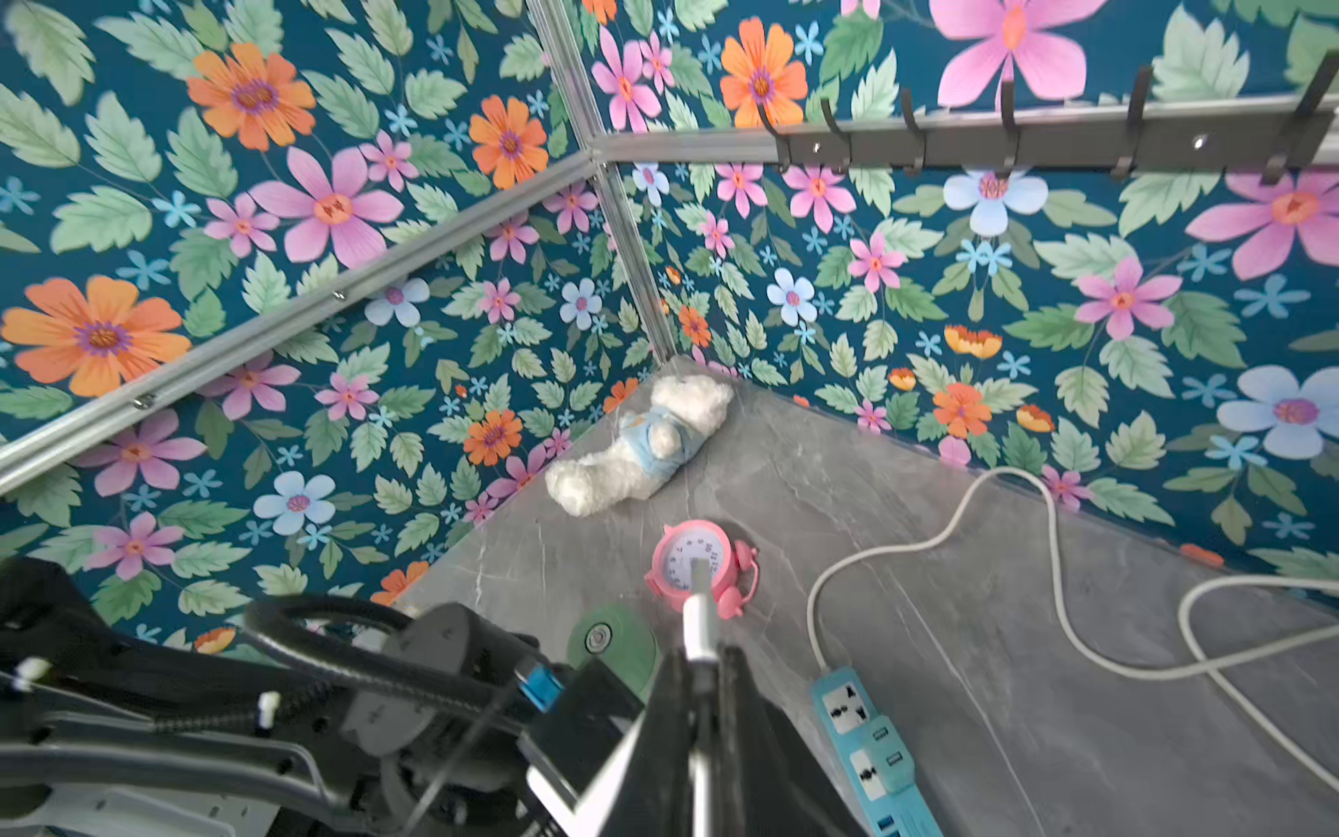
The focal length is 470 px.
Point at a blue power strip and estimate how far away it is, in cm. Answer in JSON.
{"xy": [876, 757], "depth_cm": 41.3}
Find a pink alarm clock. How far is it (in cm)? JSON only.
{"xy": [694, 542], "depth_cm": 61.2}
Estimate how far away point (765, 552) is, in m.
0.62
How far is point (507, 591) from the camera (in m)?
0.69
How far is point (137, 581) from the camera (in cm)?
57.6
